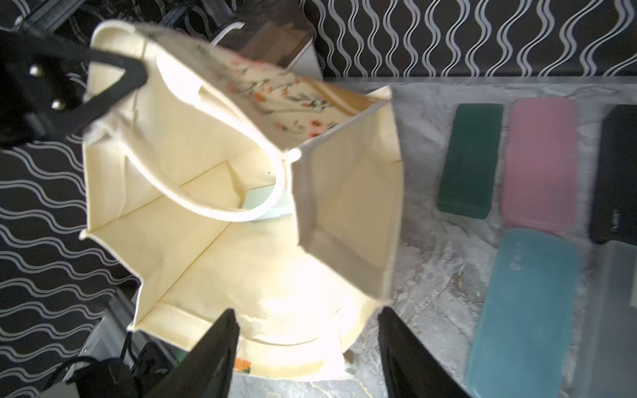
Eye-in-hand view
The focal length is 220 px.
The depth of pixel (86,26) is 0.446 metres.
Measured from the camera, the farther of pixel (91,221) and pixel (334,77) is pixel (334,77).
The image puts pixel (93,230) at a depth of 0.235 metres.
From the camera's viewpoint, the closer of pixel (551,225) and pixel (209,82) is pixel (209,82).
Looking through the camera, pixel (167,133) is about 0.258 metres away.
